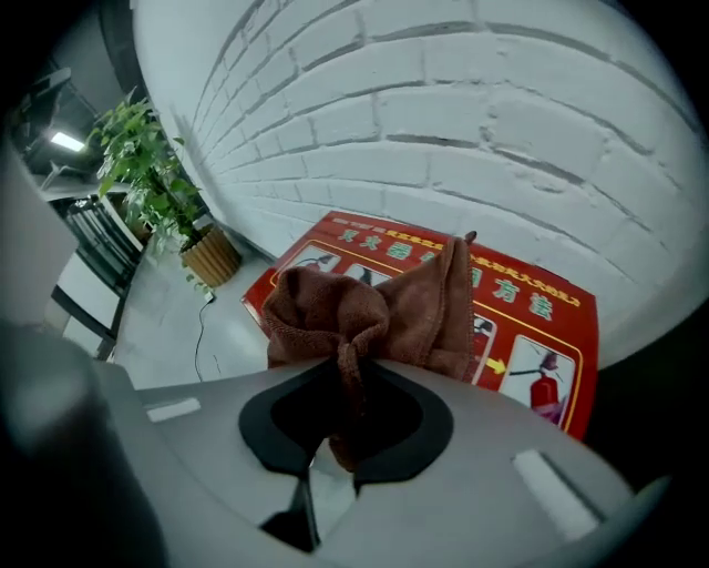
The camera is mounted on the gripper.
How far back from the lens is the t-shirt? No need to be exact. T-shirt not visible.
Is it the cloth or the surface at <299, 206> that's closer to the camera? The cloth.
